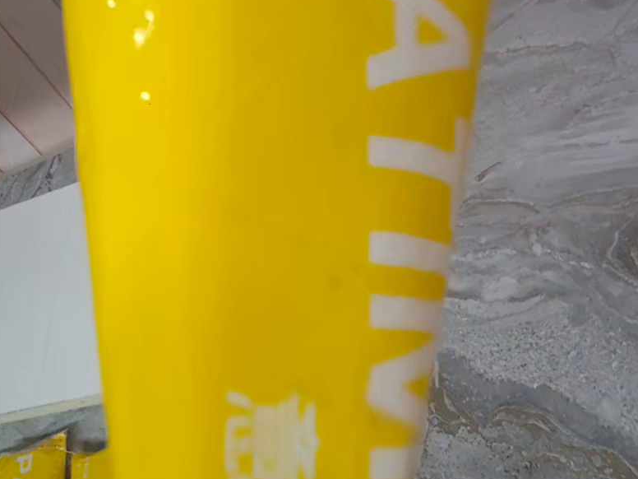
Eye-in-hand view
closer one (the yellow bag at x=277, y=196, the point at x=515, y=103):
yellow bag at x=277, y=196
closer one (the point at x=537, y=216, the point at x=607, y=25):
point at x=537, y=216
camera depth of the point at x=469, y=249 (centimetres):
41
real distance the yellow bag at x=277, y=196 to the point at x=537, y=216 (centimetres):
39
estimated depth of the point at x=545, y=126 (centimetres):
45
camera-to-point at x=622, y=61 distance (centimetres):
46
the point at x=476, y=192 observed depth (centimetres):
44
